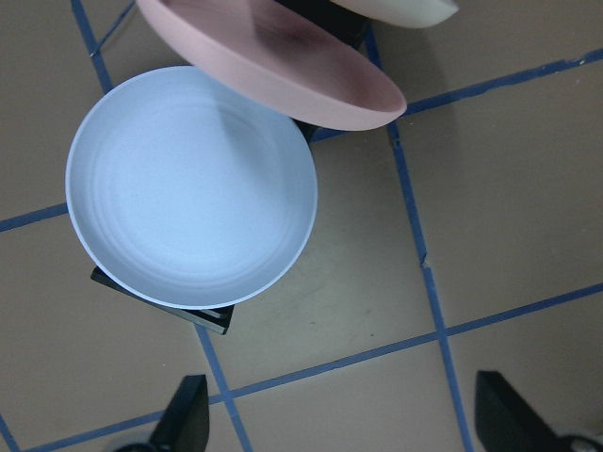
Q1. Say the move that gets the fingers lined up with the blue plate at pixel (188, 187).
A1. To face the blue plate at pixel (188, 187) head-on, the hand should translate 0.117 m left and 0.068 m up.

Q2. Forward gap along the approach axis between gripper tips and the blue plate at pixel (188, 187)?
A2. Along the tool axis, the blue plate at pixel (188, 187) sits beyond the tool tip by 0.243 m.

